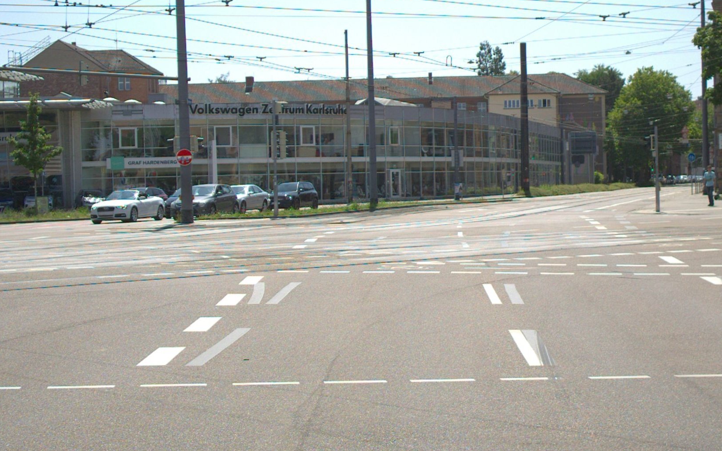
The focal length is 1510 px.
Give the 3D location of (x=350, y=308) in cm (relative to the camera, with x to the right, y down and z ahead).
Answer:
(-12, 100, 1825)

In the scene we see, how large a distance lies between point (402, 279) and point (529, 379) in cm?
1057

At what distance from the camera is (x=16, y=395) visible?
11.2 metres

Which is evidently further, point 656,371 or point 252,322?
point 252,322

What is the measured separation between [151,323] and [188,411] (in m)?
6.47

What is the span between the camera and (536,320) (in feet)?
55.4

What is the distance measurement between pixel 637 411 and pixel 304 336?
5.65 m

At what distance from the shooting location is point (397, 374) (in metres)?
12.5

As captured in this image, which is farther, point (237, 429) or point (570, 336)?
point (570, 336)

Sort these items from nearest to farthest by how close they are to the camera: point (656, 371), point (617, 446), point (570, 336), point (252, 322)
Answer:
point (617, 446), point (656, 371), point (570, 336), point (252, 322)

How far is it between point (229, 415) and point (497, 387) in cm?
231

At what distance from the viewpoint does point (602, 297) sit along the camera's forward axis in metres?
19.6

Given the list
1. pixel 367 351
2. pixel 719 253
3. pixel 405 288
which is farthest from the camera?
pixel 719 253

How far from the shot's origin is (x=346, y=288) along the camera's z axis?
20981 millimetres

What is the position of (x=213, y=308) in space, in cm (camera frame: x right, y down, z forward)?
(-180, 101, 1852)

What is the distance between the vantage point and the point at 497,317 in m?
17.3

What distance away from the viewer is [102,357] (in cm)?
1369

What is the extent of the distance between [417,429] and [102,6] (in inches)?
973

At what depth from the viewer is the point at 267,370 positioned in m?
12.7

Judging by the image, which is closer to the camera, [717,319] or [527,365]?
[527,365]

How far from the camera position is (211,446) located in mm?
9002

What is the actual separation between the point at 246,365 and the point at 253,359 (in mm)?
330

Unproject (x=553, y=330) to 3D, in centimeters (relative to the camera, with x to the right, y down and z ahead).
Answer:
(202, 109, 1585)
